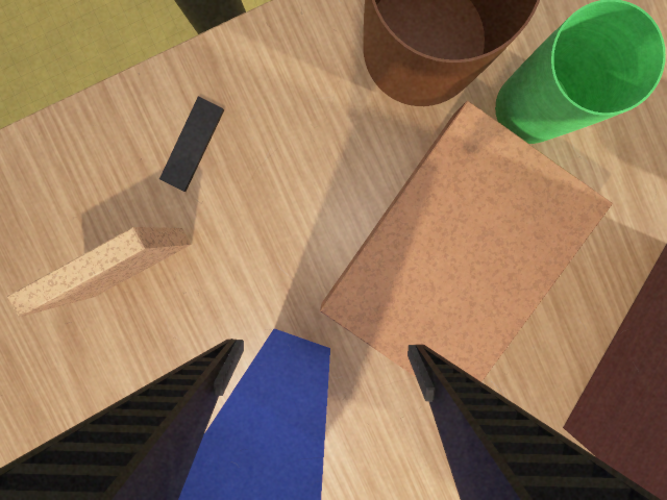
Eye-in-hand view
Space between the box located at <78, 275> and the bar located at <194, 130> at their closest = 0.025 m
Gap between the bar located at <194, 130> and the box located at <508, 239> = 0.122 m
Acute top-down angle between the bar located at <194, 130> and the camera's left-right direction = 63 degrees
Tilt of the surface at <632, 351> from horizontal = 90 degrees
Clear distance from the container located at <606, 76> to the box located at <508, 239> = 0.008 m
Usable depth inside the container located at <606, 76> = 0.067 m
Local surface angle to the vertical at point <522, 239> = 90 degrees
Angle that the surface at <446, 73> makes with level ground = 89 degrees
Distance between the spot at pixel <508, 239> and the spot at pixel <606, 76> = 0.109 m
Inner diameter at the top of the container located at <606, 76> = 0.053 m
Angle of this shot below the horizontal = 87 degrees
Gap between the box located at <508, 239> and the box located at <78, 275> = 0.100 m
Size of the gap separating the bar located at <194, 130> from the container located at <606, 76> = 0.185 m
